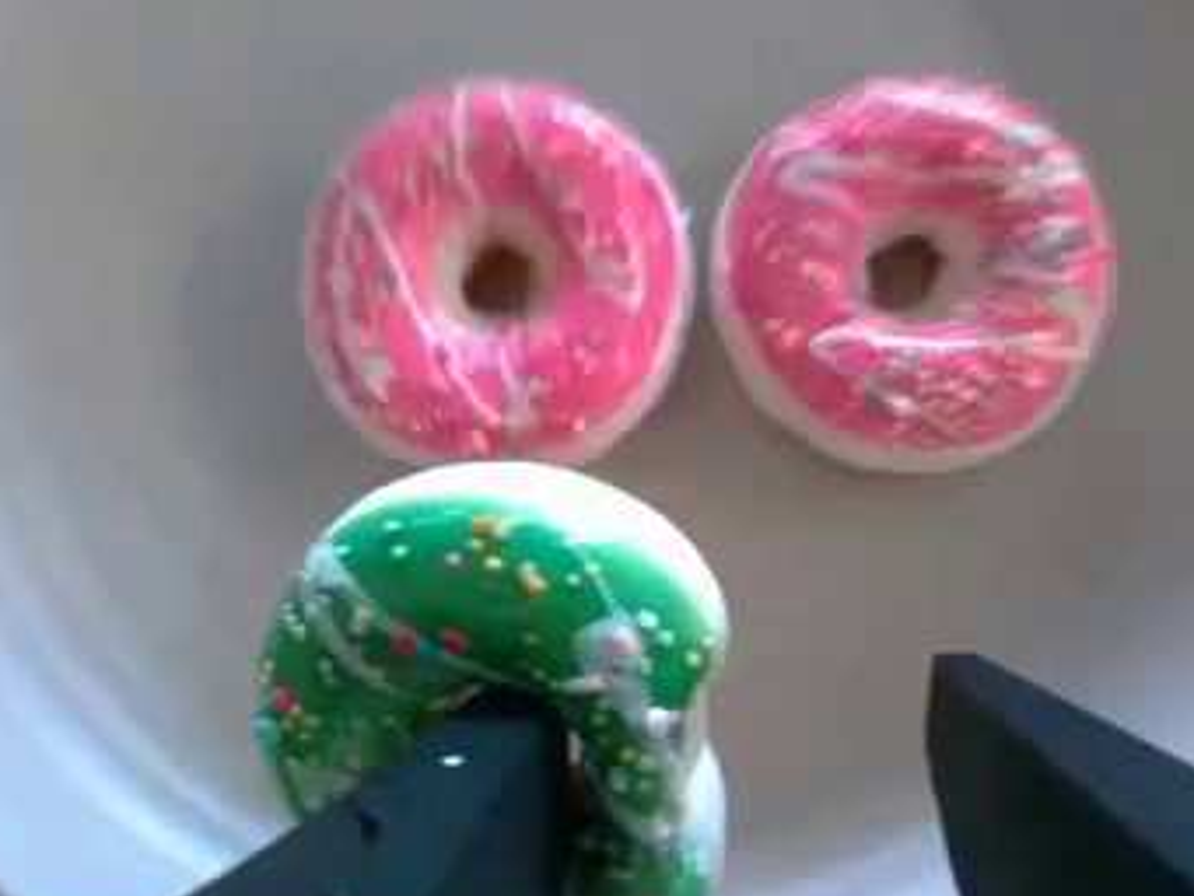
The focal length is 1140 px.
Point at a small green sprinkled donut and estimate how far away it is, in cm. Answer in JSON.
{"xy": [495, 575], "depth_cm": 8.9}
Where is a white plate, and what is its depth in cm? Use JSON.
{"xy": [61, 61], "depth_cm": 15.2}
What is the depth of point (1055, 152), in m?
0.136
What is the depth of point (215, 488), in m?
0.152
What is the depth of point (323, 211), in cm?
13.9
